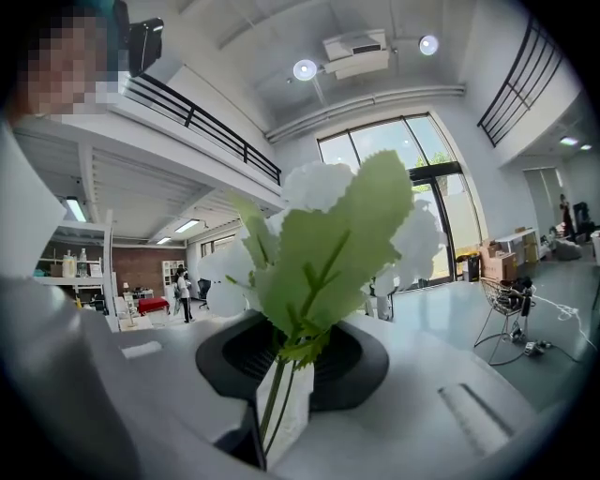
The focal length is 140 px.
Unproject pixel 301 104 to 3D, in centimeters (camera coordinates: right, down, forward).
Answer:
(12.5, -408.8, 348.1)

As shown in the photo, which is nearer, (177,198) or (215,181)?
(215,181)

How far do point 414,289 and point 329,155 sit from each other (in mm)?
3994

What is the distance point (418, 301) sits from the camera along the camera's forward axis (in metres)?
1.98

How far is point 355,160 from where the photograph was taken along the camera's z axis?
10.797 feet

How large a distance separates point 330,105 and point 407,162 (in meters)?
2.55

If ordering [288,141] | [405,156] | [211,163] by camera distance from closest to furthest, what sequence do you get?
[211,163]
[405,156]
[288,141]

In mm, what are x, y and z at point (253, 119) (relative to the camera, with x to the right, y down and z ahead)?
(-1198, -3179, 3148)

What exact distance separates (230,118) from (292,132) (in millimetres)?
1789

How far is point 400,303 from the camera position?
215.0 cm

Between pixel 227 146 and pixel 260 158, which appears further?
pixel 260 158

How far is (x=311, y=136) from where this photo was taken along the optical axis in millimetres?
3591

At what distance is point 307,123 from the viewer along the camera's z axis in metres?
3.31

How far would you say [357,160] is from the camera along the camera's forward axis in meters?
3.27

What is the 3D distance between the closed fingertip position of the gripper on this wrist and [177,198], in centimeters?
335.9

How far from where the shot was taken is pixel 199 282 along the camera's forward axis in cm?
480.0

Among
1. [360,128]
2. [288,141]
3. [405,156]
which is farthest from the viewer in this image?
[288,141]

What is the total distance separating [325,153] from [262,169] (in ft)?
6.16

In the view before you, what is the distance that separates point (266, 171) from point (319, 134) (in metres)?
1.94

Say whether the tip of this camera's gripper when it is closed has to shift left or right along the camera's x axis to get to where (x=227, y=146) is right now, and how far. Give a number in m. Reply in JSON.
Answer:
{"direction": "left", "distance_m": 1.339}

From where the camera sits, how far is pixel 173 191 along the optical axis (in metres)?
2.07

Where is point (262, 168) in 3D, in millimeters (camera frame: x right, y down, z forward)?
(-850, -1664, 3259)

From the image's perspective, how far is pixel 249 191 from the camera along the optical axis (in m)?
2.31

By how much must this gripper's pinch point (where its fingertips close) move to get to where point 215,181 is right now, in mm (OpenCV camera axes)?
(-1151, -816, 1657)

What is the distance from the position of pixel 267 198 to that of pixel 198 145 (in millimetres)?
1595
